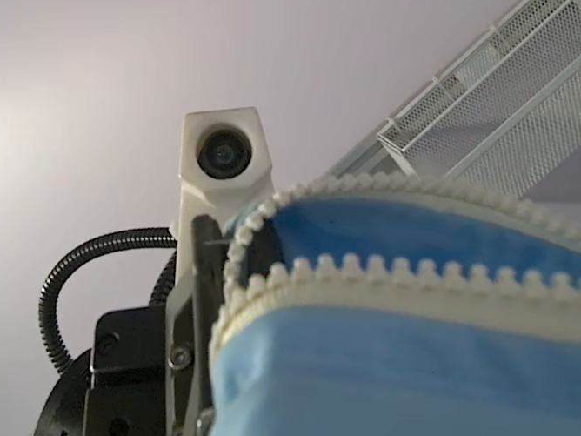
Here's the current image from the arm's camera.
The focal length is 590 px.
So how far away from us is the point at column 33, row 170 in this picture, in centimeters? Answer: Depth: 72.8 centimeters.
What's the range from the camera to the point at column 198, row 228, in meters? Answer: The point at column 198, row 228 sits about 0.197 meters away.
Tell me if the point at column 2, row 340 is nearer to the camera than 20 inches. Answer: No
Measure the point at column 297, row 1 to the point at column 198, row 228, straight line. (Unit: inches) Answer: Somewhere around 21.3 inches.
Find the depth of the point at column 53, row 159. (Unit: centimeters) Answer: 72.4 centimeters or so.
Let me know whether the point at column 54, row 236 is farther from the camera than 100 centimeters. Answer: No
